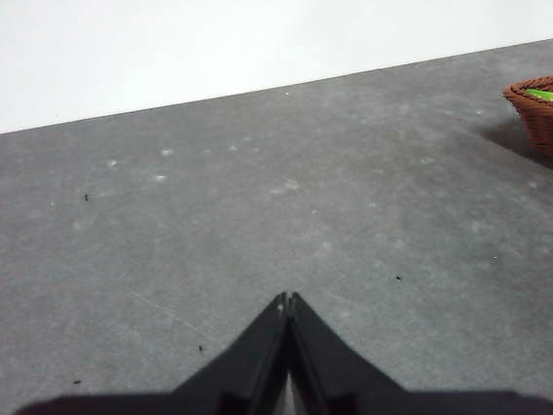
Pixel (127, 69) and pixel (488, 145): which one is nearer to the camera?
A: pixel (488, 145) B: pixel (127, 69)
A
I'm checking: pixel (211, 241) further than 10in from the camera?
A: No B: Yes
B
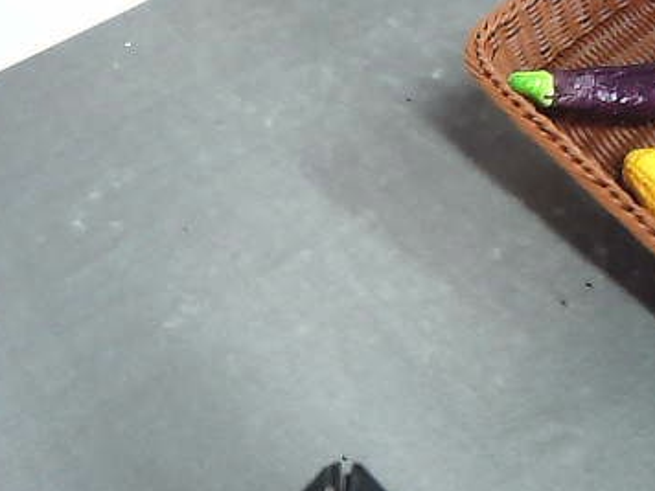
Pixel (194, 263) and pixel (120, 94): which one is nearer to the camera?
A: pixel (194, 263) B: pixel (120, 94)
A
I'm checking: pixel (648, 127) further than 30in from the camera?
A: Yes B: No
B
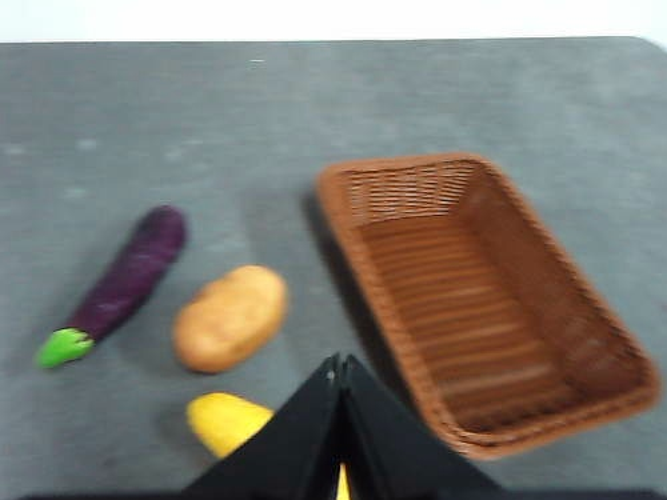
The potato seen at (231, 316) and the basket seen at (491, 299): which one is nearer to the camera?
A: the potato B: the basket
A
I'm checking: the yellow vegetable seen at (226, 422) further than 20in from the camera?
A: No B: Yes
A
